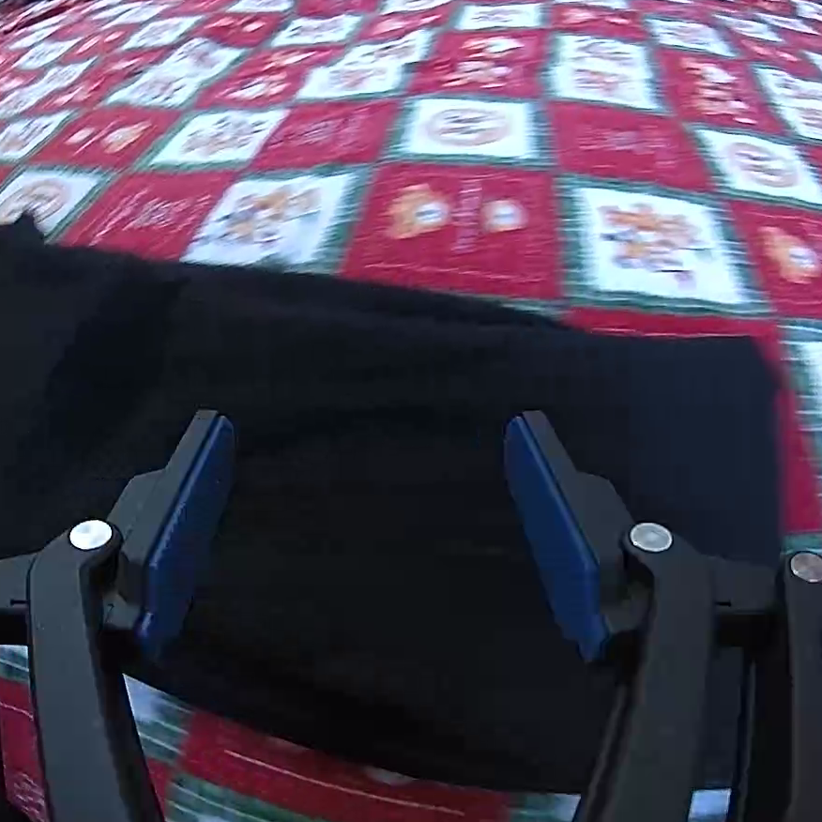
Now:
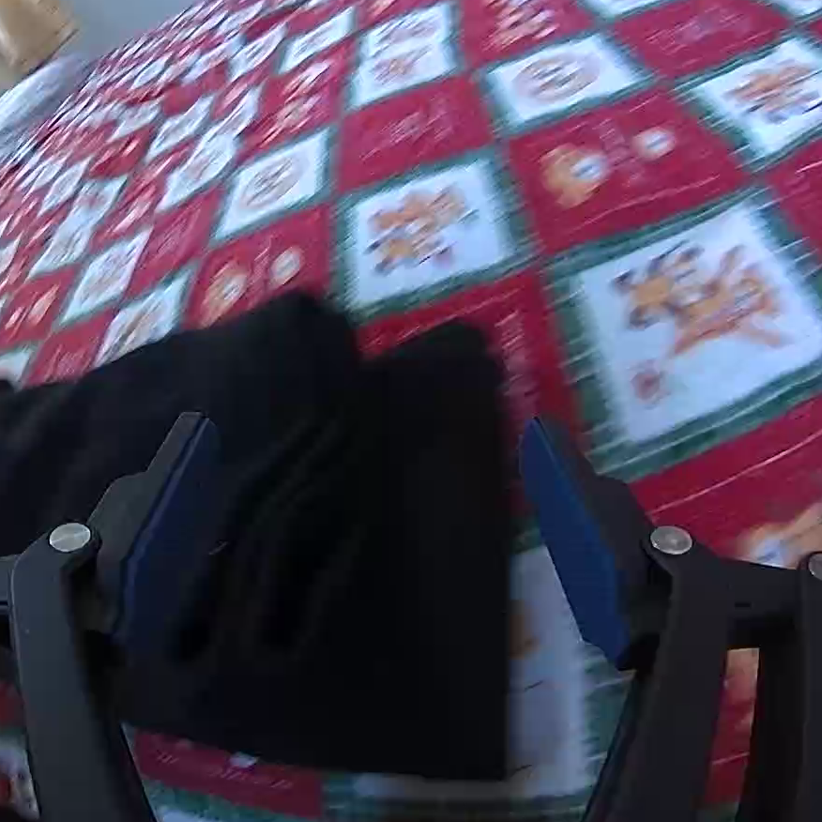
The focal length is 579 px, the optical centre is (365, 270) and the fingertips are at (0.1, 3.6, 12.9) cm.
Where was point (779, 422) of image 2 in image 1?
out of view
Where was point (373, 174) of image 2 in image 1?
[598, 168]
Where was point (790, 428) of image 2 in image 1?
out of view
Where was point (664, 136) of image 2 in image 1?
out of view
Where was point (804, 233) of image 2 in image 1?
out of view
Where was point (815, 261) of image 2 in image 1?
out of view
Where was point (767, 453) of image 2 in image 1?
out of view
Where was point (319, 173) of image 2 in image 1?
[530, 140]
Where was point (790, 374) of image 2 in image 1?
out of view
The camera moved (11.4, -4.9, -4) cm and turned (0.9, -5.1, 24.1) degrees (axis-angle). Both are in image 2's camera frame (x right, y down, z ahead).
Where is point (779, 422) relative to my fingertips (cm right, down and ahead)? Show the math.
Match in image 1: out of view, so can't triangulate
Depth by eye: about 12.7 cm
Right of the camera: about 11.5 cm
Down from the camera: about 4.3 cm
From the fingertips = (right, down, depth) - fingertips = (11.5, 4.3, 12.7) - (0.1, 3.6, 12.9) = (11.4, 0.7, -0.2) cm
Would closing now pinch that exact spot? no
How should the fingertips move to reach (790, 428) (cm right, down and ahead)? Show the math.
Match in image 1: out of view, so can't triangulate
Depth by eye: about 12.3 cm
Right of the camera: about 11.7 cm
Down from the camera: about 4.4 cm
From the fingertips = (right, down, depth) - fingertips = (11.7, 4.4, 12.3) - (0.1, 3.6, 12.9) = (11.6, 0.8, -0.6) cm
Would closing now pinch that exact spot? no
